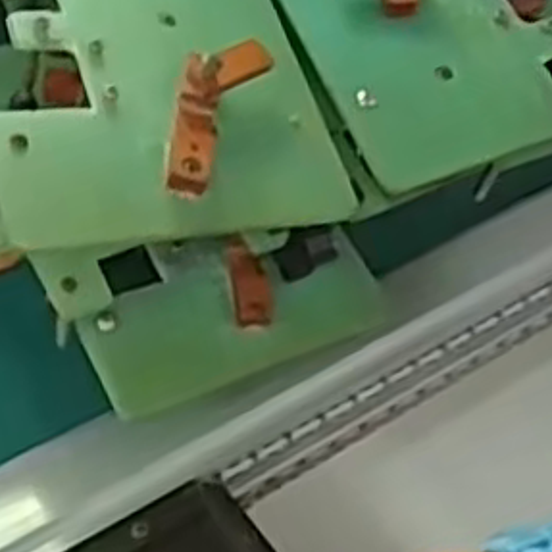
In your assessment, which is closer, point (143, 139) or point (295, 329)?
point (143, 139)

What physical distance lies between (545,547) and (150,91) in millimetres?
210

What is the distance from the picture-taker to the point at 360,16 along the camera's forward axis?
0.485m

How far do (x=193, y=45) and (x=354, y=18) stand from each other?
8.0cm

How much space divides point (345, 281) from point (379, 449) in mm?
122

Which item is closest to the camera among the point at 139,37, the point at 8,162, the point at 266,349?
the point at 8,162

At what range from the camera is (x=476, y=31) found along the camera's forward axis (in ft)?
1.598

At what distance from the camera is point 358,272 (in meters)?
0.514

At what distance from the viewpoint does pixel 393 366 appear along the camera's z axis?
54.8 centimetres

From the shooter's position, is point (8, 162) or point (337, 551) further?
point (337, 551)

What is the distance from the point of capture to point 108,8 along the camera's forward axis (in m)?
0.444

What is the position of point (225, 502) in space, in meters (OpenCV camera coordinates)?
(-0.020, 0.091, 0.474)

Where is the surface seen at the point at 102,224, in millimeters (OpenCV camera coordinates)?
(-58, -17, 382)

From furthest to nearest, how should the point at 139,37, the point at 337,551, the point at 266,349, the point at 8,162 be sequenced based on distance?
the point at 337,551, the point at 266,349, the point at 139,37, the point at 8,162

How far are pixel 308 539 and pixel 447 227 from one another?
6.80 inches

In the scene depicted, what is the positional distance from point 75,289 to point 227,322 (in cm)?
7.6

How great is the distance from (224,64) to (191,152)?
0.039 meters

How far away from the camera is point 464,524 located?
0.589 metres

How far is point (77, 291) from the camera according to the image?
0.436 m

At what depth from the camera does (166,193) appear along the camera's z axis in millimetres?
398

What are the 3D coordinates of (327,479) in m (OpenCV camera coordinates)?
(0.026, 0.103, 0.599)

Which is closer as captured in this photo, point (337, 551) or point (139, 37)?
point (139, 37)

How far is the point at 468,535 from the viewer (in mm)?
586
